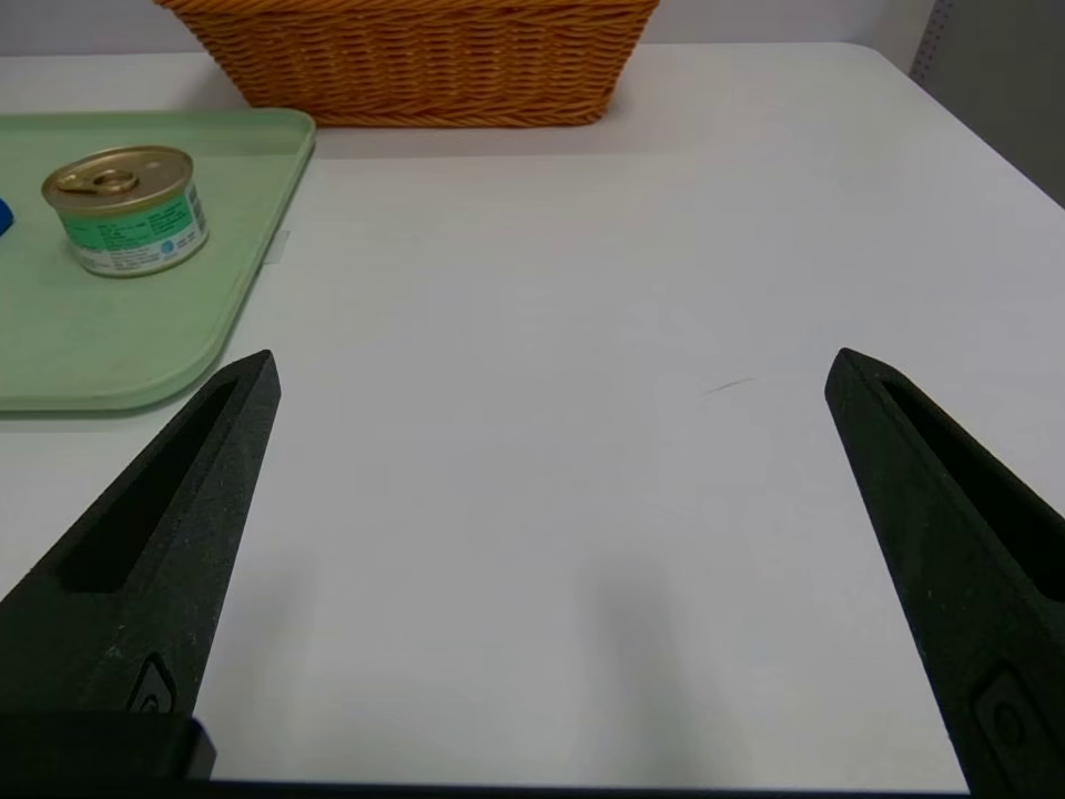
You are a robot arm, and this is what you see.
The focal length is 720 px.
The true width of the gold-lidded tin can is 0.058 meters.
